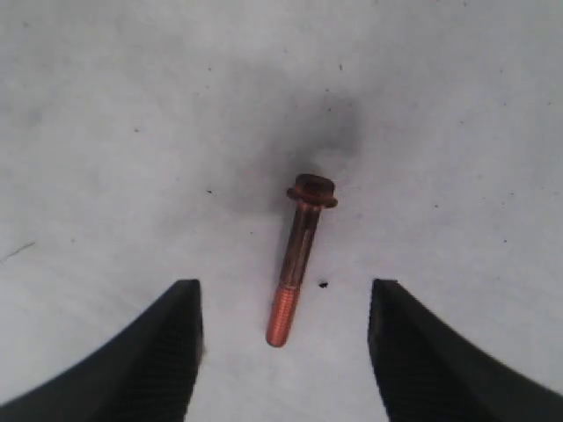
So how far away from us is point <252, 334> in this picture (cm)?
19.3
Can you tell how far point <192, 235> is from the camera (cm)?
18.0
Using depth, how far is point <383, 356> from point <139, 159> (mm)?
117
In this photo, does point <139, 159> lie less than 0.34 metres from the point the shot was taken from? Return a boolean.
true
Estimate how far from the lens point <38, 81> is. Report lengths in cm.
16.2
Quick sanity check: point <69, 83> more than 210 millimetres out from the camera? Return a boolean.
false
